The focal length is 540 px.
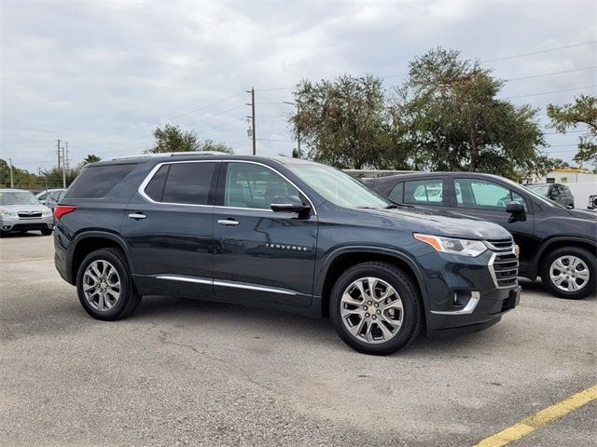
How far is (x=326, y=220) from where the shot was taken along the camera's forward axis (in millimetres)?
4734

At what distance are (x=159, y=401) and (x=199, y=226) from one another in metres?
2.00

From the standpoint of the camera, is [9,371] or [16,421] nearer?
[16,421]

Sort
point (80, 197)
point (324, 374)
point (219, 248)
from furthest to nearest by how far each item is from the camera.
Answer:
1. point (80, 197)
2. point (219, 248)
3. point (324, 374)

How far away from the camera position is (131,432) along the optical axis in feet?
10.6

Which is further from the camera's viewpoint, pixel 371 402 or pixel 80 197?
pixel 80 197

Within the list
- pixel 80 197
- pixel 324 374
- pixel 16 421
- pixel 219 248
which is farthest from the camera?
pixel 80 197

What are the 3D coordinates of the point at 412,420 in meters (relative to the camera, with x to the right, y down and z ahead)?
(0.72, 1.24, 3.38)

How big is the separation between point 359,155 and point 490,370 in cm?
2978

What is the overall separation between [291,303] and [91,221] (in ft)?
8.28

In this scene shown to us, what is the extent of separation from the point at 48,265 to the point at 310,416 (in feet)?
26.8

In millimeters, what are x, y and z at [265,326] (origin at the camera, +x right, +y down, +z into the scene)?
(-339, 1056, 5523)

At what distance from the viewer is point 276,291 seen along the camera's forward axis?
16.0 ft

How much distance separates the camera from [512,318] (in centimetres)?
581

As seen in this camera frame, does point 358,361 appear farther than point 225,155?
No

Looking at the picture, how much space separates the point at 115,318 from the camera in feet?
18.8

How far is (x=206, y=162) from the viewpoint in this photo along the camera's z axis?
217 inches

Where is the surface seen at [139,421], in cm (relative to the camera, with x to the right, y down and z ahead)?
(-99, 124, 336)

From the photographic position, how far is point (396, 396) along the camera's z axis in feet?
12.3

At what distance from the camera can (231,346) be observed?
191 inches

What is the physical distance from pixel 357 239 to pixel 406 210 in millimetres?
755

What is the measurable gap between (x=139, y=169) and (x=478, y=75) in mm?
28485

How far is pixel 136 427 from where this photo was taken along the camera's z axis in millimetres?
3275
